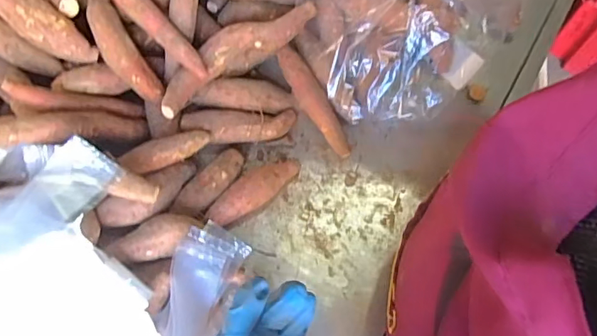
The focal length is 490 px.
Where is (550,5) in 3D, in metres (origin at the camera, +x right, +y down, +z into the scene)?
(0.307, -0.198, 0.603)

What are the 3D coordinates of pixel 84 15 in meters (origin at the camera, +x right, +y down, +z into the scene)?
(-0.220, -0.156, 0.498)

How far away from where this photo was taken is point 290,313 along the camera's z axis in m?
0.29

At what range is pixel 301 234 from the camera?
51.0 centimetres

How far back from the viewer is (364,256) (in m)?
0.50

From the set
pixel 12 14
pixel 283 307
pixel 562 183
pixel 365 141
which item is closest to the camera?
pixel 562 183

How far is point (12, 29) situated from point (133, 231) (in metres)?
0.23

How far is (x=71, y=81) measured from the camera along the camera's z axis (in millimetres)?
486

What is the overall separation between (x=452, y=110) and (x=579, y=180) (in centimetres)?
37.5

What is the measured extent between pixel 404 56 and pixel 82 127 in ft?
1.07

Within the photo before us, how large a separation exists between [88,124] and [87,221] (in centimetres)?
10.3

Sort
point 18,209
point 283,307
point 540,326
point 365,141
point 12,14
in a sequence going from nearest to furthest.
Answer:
1. point 540,326
2. point 283,307
3. point 18,209
4. point 12,14
5. point 365,141

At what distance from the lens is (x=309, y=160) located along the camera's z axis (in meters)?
0.54

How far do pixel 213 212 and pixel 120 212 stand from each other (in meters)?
0.09

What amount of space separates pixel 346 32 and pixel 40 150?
317mm

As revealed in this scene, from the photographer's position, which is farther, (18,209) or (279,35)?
(279,35)

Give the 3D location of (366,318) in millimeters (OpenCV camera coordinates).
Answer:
(67, 149, 483)

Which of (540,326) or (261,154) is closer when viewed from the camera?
(540,326)

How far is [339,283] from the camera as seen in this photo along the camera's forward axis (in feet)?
1.61

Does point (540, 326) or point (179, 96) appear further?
point (179, 96)

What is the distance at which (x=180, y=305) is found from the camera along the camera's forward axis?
42.3 cm

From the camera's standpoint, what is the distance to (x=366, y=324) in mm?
481

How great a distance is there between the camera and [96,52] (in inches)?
19.69
